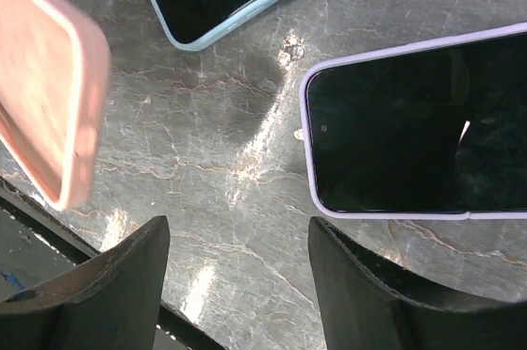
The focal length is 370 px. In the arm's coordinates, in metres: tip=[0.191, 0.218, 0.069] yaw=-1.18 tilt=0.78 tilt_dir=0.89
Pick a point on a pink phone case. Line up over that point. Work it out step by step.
Pink phone case: pixel (32, 57)
Where the gripper would land: (285, 193)
Gap right in the picture ≈ -0.085 m
Gap up in the picture ≈ 0.067 m
Picture right, in the arm's axes = (cos(yaw), sin(yaw)) = (cos(-1.18), sin(-1.18)) = (0.381, -0.925)
Picture up, in the arm's axes = (-sin(yaw), cos(yaw)) = (0.925, 0.381)
Move = gap right * picture right + gap up * picture up = -0.085 * (0.381, -0.925) + 0.067 * (0.925, 0.381) = (0.030, 0.104) m
Goal = tip + move = (0.191, 0.218) + (0.030, 0.104) = (0.221, 0.322) m
Distance to move = sqrt(0.030^2 + 0.104^2) = 0.108 m
Lined up before the move (within 0.02 m)? 0.108 >= 0.02, so no
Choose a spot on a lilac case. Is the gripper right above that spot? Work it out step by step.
Lilac case: pixel (514, 29)
Where the gripper would land: (285, 193)
Gap right in the picture ≈ 0.093 m
Gap up in the picture ≈ 0.075 m
Picture right, in the arm's axes = (cos(yaw), sin(yaw)) = (cos(-1.18), sin(-1.18)) = (0.381, -0.925)
Picture up, in the arm's axes = (-sin(yaw), cos(yaw)) = (0.925, 0.381)
Move = gap right * picture right + gap up * picture up = 0.093 * (0.381, -0.925) + 0.075 * (0.925, 0.381) = (0.105, -0.057) m
Goal = tip + move = (0.191, 0.218) + (0.105, -0.057) = (0.296, 0.161) m
Distance to move = sqrt(0.105^2 + (-0.057)^2) = 0.119 m
Lined up (within 0.02 m)? 0.119 >= 0.02, so no
